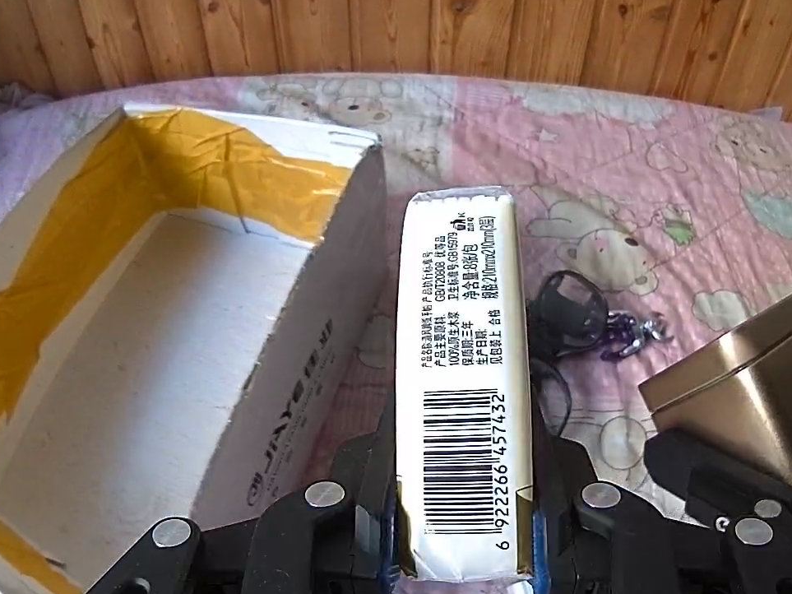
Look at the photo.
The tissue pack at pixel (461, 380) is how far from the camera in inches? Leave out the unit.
3.4
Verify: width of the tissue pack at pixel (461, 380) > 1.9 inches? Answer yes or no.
no
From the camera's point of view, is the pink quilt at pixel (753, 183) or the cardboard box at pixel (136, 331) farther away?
pink quilt
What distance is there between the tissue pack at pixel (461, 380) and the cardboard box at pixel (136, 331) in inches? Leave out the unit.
13.4
